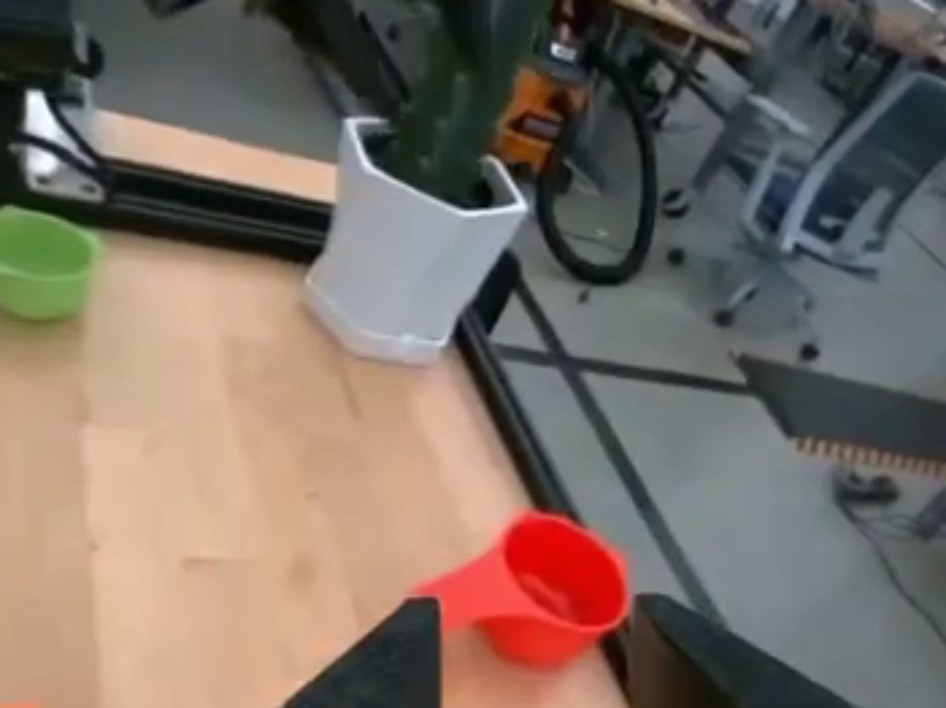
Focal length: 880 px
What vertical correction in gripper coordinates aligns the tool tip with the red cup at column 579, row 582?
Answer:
down by 19.2 centimeters
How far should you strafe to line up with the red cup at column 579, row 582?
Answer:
right by 7.0 centimeters
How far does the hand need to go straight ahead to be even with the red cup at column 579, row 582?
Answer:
38.8 centimeters
